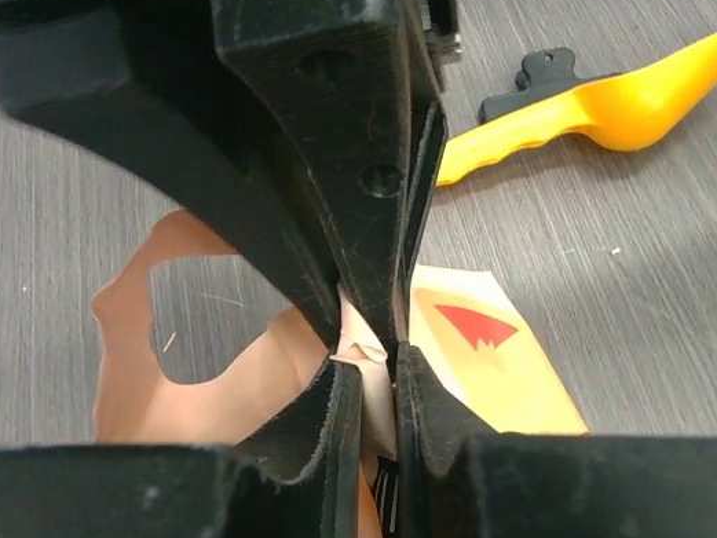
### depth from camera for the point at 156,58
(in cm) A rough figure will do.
8

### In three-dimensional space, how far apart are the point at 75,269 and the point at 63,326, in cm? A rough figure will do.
4

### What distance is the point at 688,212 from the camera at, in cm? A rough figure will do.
32

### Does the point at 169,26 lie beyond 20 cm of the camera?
no

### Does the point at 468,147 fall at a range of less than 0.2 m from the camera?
no

